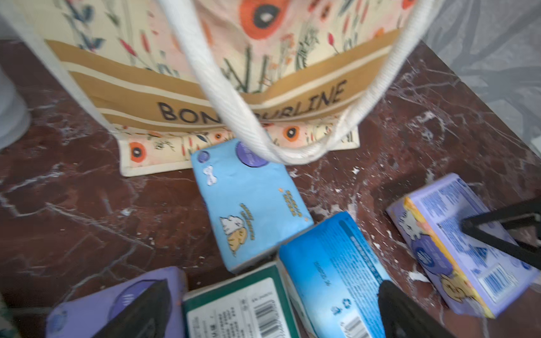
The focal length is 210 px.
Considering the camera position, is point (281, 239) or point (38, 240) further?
point (38, 240)

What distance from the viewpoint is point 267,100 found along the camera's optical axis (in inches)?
7.74

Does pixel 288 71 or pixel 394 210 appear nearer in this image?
pixel 288 71

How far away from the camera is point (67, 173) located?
28.2cm

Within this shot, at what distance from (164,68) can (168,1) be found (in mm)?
86

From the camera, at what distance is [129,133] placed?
10.61 inches

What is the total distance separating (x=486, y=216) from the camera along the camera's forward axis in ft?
0.734

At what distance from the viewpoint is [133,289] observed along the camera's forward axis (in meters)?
0.179

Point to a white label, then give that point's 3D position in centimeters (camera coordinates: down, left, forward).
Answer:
(245, 322), at (12.2, 2.1, 17.9)

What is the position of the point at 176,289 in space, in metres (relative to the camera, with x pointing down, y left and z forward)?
(0.100, 0.083, 0.189)

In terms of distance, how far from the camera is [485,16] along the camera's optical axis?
49.5cm

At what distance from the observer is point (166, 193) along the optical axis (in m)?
0.285

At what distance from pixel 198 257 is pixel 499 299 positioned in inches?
13.09

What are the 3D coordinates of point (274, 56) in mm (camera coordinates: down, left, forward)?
(-79, -3, 161)

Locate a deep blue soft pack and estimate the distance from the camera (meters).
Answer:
(331, 280), 0.194 meters

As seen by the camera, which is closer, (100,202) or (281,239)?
(281,239)

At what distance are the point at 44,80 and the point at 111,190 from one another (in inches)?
9.07

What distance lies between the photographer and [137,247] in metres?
0.251

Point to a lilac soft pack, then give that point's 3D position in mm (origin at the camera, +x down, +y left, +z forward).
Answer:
(98, 308), at (104, 136, 170)

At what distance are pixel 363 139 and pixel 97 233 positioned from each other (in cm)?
40.7
